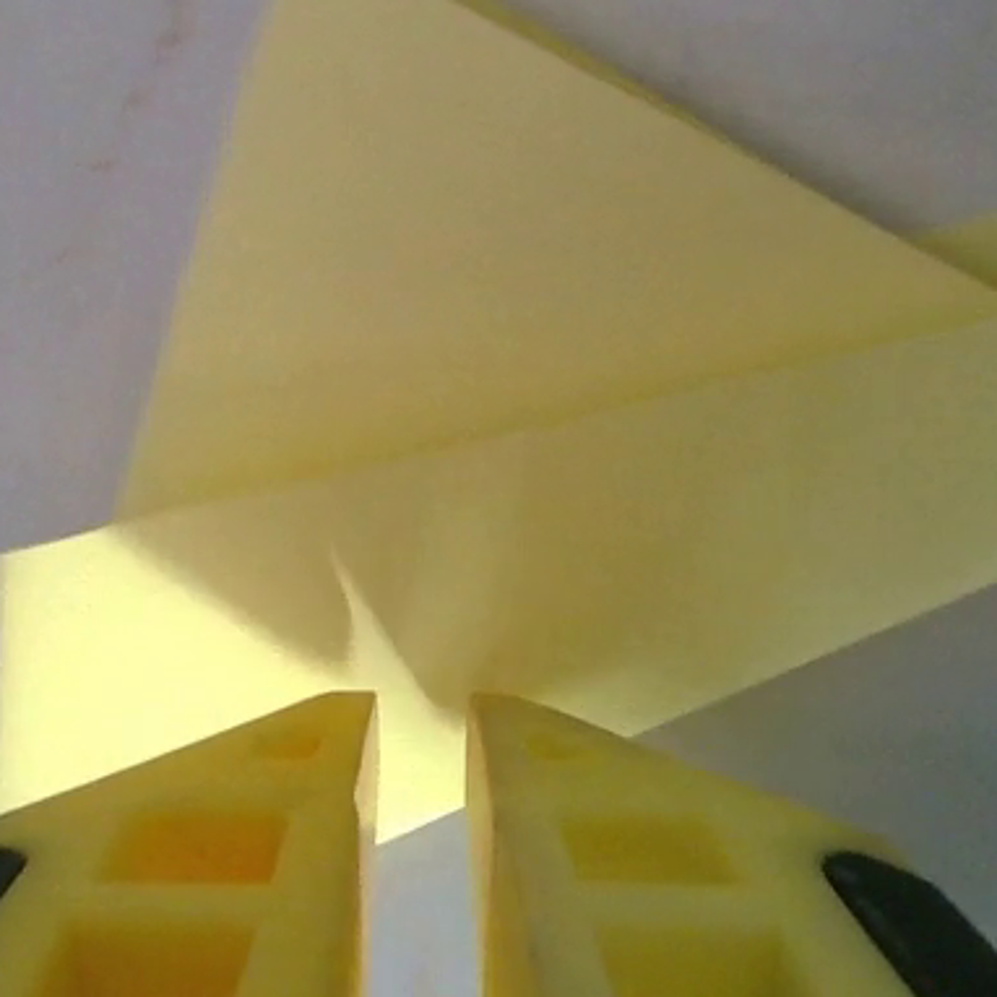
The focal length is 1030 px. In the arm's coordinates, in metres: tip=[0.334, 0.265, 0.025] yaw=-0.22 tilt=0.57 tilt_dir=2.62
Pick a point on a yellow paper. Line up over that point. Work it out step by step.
Yellow paper: pixel (618, 568)
Going straight down, the gripper lands at: (481, 679)
Gap right in the image ~ 0.013 m
Gap up in the image ~ 0.016 m
Image right, in the arm's axes = (cos(yaw), sin(yaw)) = (cos(-0.22), sin(-0.22)) = (0.976, -0.218)
Image up, in the arm's axes = (-sin(yaw), cos(yaw)) = (0.218, 0.976)
Move = gap right * image right + gap up * image up = 0.013 * (0.976, -0.218) + 0.016 * (0.218, 0.976) = (0.016, 0.013) m
Target = tip + move = (0.334, 0.265) + (0.016, 0.013) = (0.350, 0.278) m
Length of the move = sqrt(0.016**2 + 0.013**2) = 0.021 m
Already lined up (within 0.02 m)? 0.021 >= 0.02, so no
